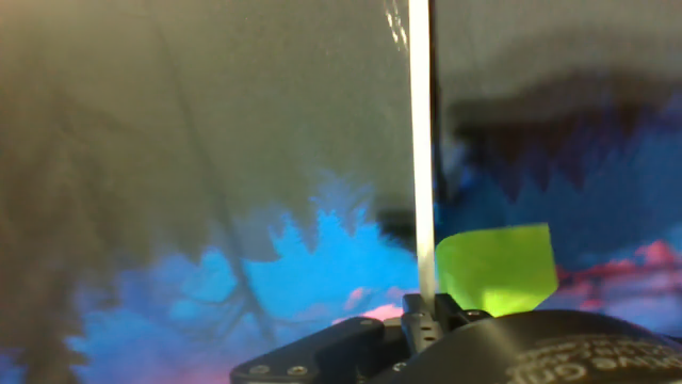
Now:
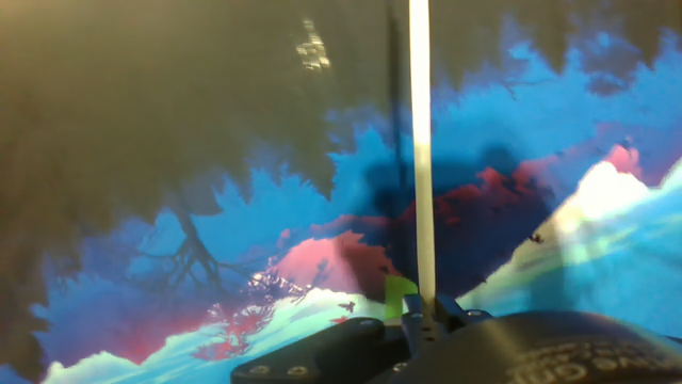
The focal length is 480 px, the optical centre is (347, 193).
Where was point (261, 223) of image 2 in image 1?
[327, 278]
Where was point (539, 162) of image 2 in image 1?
out of view
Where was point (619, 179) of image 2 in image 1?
out of view
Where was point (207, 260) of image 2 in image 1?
[259, 313]
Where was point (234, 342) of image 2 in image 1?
out of view
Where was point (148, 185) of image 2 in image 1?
[194, 218]
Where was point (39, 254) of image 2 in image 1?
[74, 283]
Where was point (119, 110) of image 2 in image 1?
[162, 126]
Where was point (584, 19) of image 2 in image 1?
out of view
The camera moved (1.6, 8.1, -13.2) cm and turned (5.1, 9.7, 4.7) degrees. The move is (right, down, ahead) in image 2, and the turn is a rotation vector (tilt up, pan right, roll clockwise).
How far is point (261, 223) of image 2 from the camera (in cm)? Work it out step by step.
In image 1: (327, 278)
Lens distortion: small
With the camera's turn undone = (327, 278) rotated by (-5.1, -9.7, -4.7) degrees = (252, 330)
Shift in y = 330 - 223 = 107 px
Pixels from centre = 330 - 193 = 137 px
Depth = (focal length * move down - pixels from centre * move ahead) / shift = (480 * 8.1 - 137 * (-13.2)) / 107 = (3888 - (-1808.4)) / 107 = 5696.4 / 107 = 53.2 cm
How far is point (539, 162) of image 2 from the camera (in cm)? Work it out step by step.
In image 1: out of view, so can't triangulate
Depth ≈ 53.2 cm
